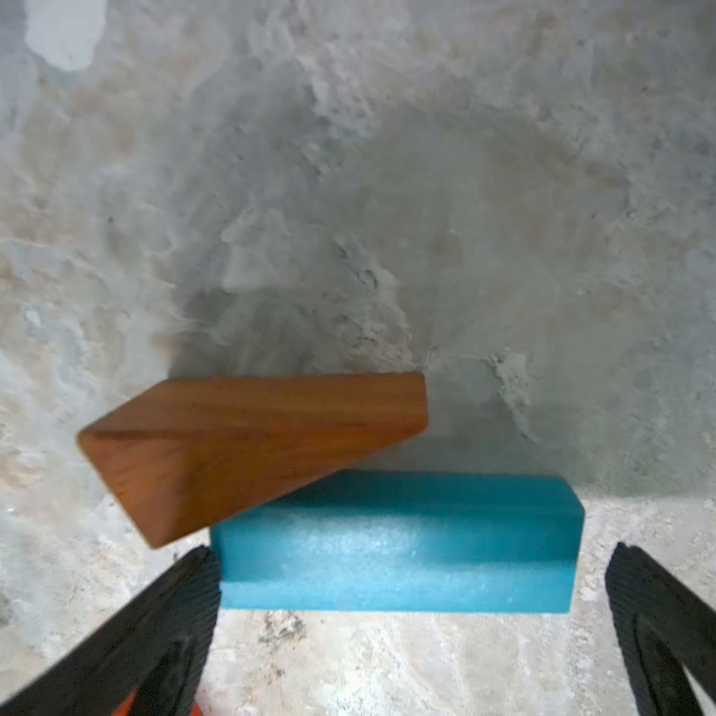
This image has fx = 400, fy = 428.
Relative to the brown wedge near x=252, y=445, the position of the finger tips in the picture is lower.
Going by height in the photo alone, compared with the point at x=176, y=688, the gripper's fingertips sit higher.
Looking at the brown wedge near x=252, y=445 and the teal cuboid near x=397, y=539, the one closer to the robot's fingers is the teal cuboid.
